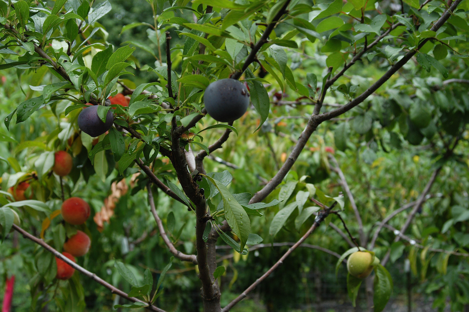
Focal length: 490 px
**Is the red fruit on branch at pixel (75, 210) or is the blue-black plum at pixel (226, 100) the farther one from the camera?**
The red fruit on branch.

**Is the brown bark branch at pixel (283, 257) or is the point at (242, 220) the farther one from the camera?**
The brown bark branch at pixel (283, 257).

**Is the point at (371, 29) or is the point at (69, 71) the farther one from the camera?**
The point at (371, 29).

**Can you tell if the point at (74, 133) is more than 57 centimeters away from the camera?**
Yes.

**Can you measure the red fruit on branch at pixel (75, 210) to the brown bark branch at pixel (283, 257) in centimetres?**
41.4 centimeters.

**What distance is there between the blue-black plum at pixel (226, 100) and the point at (74, 133) in centimetres?**
47.0 centimeters.

